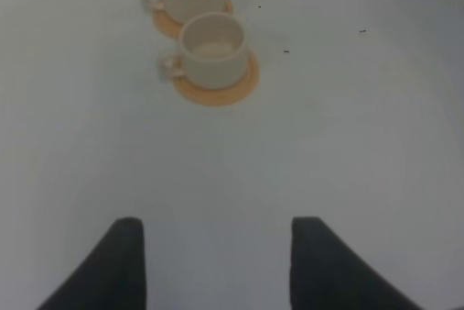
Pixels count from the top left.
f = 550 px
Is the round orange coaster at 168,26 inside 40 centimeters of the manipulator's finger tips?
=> yep
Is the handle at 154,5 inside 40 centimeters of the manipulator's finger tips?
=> yep
